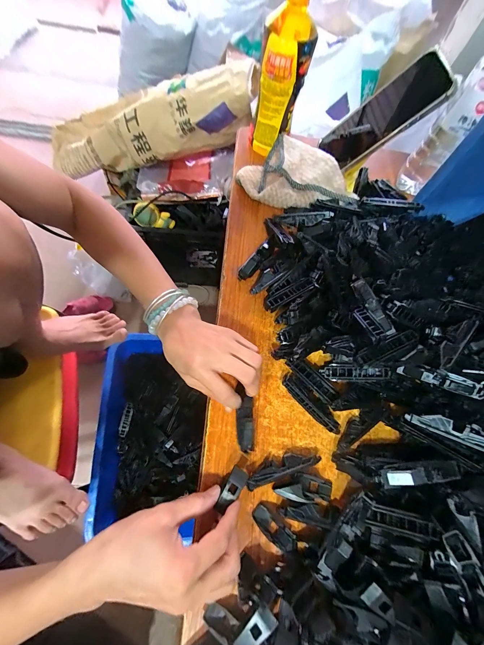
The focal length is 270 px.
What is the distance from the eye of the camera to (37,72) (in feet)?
4.89

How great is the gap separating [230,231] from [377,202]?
0.22 m

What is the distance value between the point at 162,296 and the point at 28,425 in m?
0.36

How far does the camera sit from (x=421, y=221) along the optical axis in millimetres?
388

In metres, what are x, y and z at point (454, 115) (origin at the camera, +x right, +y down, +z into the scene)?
(0.298, -0.290, 0.375)

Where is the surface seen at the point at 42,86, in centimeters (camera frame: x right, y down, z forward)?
(-110.5, -130.7, 148.0)

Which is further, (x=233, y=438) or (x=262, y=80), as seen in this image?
(x=262, y=80)

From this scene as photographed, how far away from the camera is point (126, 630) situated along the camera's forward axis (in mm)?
641

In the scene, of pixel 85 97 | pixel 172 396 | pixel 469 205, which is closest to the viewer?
pixel 469 205

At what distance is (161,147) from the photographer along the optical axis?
714 millimetres

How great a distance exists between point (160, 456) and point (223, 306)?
1.492 feet

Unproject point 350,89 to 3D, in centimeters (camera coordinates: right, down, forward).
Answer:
(30.4, -65.2, 74.7)

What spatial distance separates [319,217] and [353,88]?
2.136ft

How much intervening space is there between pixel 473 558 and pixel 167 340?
344mm

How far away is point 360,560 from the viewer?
23.6 centimetres

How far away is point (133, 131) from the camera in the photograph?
0.71 metres

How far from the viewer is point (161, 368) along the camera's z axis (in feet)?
2.28

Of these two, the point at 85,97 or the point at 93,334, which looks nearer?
the point at 93,334

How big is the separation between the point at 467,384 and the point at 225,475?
0.27 meters

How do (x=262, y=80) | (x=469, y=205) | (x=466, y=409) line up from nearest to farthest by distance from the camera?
(x=466, y=409), (x=262, y=80), (x=469, y=205)

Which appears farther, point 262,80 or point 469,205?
point 469,205

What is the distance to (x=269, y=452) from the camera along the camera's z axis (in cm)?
28.9

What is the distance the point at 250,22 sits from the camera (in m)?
0.89
